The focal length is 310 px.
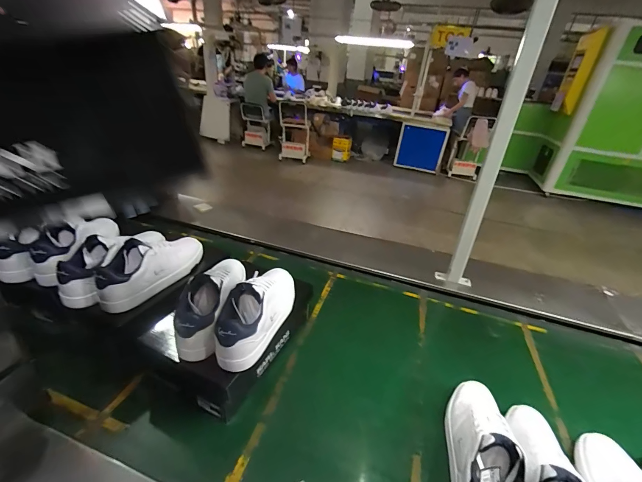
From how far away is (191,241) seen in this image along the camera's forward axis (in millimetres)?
853

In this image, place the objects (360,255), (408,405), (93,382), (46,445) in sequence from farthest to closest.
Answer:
1. (360,255)
2. (93,382)
3. (408,405)
4. (46,445)

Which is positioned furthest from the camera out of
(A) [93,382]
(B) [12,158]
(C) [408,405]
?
(A) [93,382]

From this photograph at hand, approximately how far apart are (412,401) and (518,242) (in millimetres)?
2244

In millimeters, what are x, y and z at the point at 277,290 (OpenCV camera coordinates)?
(-93, 106, 669)

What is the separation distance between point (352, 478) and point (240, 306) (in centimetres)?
37.0

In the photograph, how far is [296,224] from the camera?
1.257 meters

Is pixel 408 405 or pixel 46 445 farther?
pixel 408 405

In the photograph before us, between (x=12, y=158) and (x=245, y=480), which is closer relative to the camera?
(x=12, y=158)

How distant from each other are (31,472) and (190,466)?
242mm

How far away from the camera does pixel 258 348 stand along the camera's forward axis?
1.927 feet

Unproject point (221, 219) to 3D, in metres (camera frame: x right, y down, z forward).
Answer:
(-0.412, -0.090, 1.278)

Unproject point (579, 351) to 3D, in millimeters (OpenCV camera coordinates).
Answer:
(721, 306, 862)

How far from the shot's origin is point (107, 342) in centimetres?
82.6

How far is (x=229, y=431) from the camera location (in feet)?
2.052

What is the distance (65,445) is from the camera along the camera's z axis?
0.534 m

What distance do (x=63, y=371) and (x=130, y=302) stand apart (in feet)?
1.170

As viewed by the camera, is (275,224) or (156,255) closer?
(156,255)

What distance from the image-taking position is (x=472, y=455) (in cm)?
52.0

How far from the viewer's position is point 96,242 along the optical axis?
0.694m

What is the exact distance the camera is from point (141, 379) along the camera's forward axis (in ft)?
2.159

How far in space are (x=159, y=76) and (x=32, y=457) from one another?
2.178 ft

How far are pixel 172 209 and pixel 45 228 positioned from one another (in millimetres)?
572
